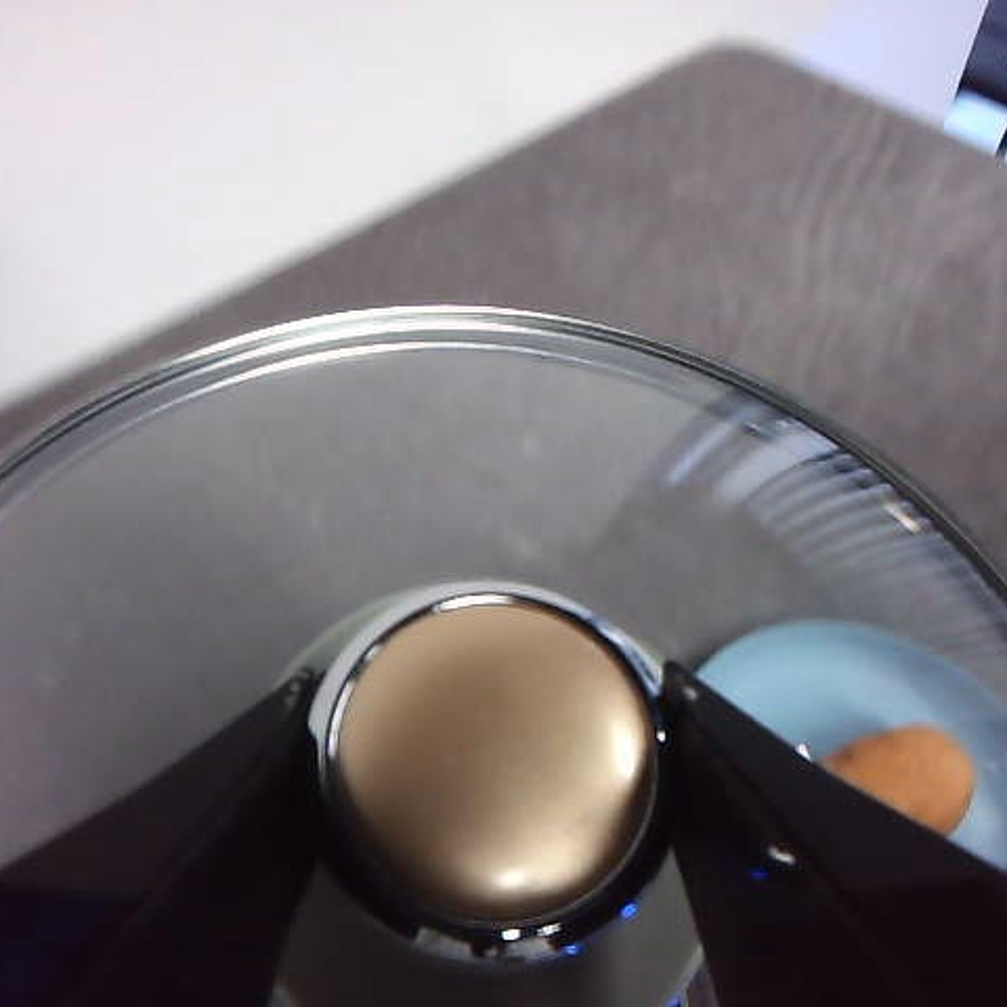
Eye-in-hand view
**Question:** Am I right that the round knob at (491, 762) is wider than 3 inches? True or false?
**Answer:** false

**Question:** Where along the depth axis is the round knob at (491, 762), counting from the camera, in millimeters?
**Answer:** 101

